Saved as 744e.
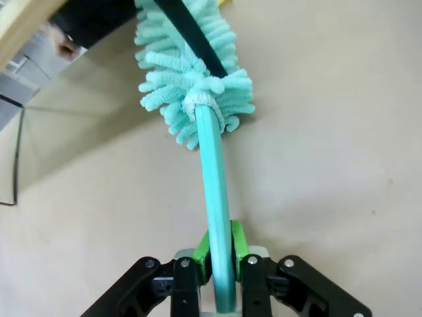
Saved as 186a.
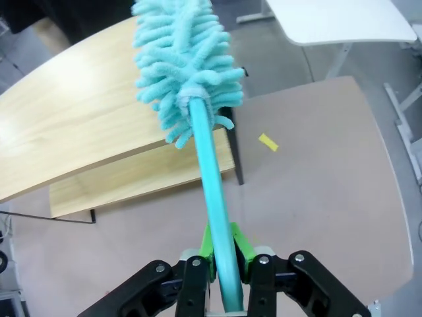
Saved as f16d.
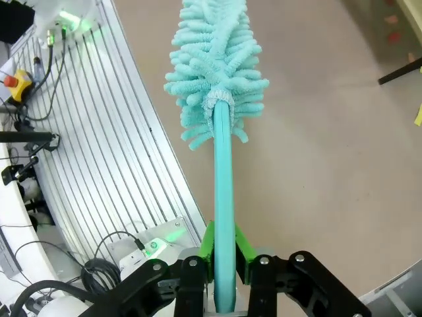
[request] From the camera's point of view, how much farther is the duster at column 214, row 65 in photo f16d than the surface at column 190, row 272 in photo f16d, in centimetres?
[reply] Approximately 4.7cm.
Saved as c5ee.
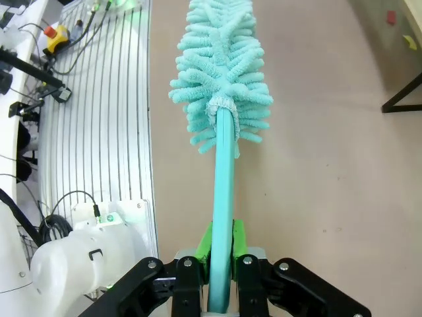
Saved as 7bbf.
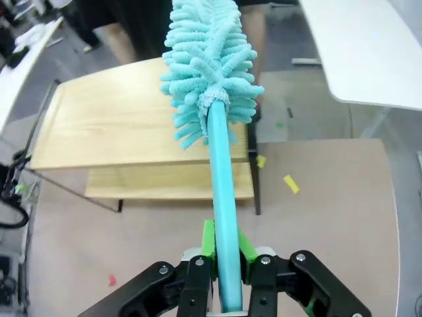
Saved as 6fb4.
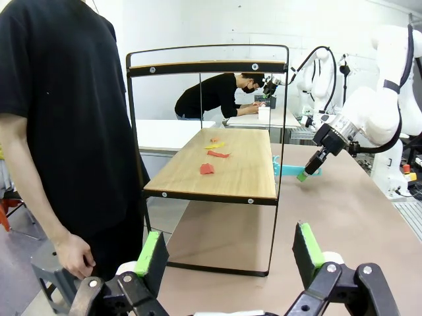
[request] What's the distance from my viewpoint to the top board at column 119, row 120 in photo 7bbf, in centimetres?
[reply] Approximately 34.2cm.
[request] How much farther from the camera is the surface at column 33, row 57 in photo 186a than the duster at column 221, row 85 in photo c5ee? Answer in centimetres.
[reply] 196.9cm.
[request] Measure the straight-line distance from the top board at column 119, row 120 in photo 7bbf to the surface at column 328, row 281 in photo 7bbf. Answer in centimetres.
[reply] Approximately 34.0cm.
